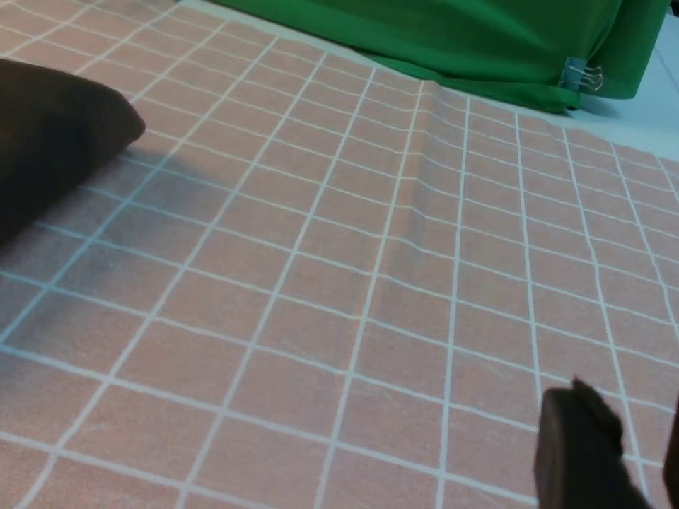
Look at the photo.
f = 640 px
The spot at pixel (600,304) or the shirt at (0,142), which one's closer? The shirt at (0,142)
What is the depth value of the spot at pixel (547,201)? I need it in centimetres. ~45.7 cm
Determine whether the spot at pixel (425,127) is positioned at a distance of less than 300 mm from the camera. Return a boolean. False
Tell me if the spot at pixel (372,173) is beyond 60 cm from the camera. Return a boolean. False
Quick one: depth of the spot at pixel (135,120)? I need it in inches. ~15.4 in
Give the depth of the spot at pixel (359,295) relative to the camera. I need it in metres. ~0.346 m
